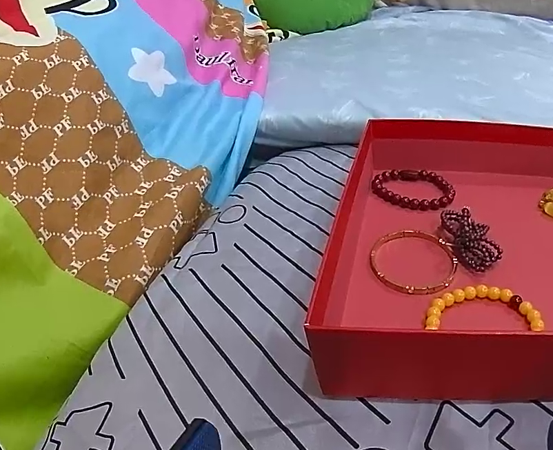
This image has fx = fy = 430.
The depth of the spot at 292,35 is 88 cm.
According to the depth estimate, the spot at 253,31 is 67 cm from the camera.
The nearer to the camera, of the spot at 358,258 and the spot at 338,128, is the spot at 358,258.
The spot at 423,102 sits 40 cm from the camera.
